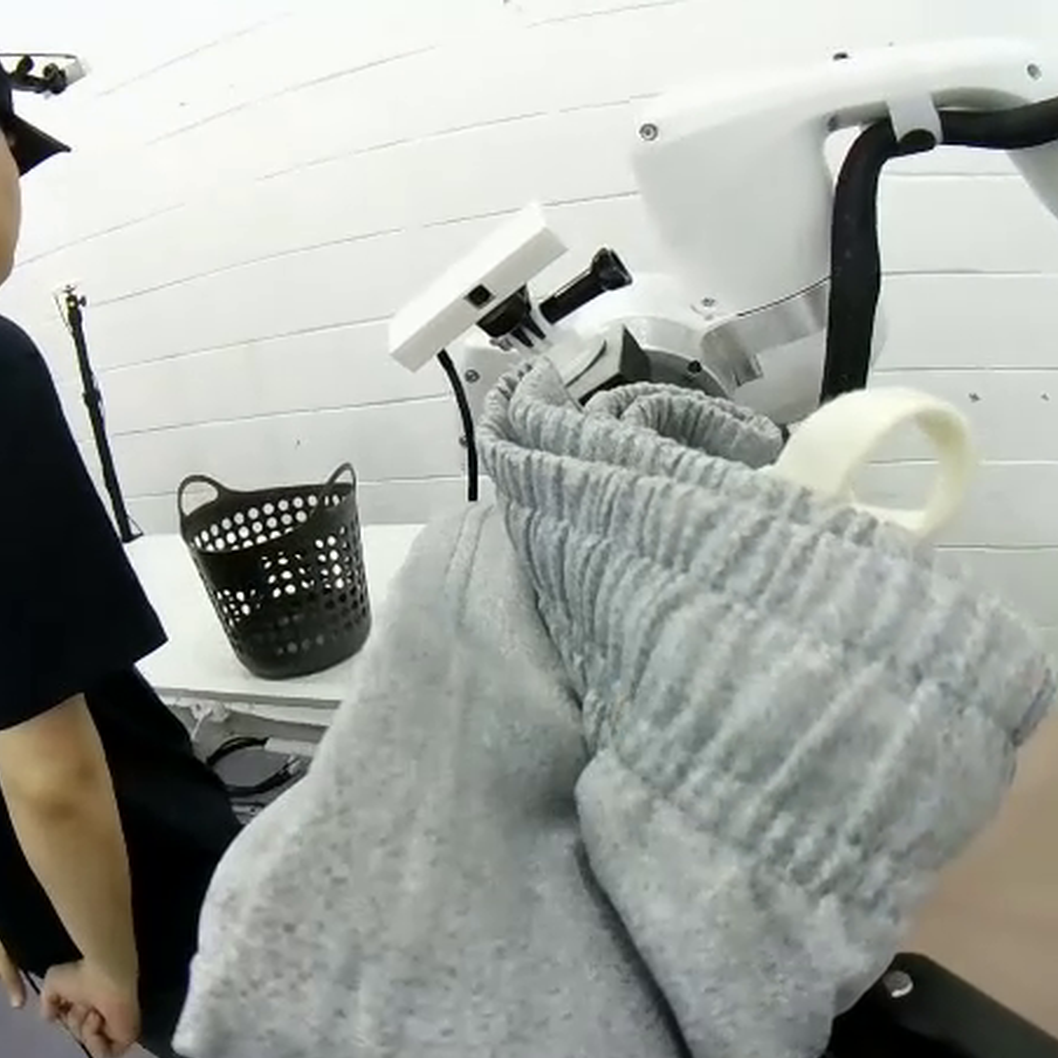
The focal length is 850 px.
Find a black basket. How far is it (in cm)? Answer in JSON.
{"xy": [277, 551], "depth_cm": 94.4}
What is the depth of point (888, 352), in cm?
156.6
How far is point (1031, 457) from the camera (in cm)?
155.0
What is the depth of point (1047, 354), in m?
1.465
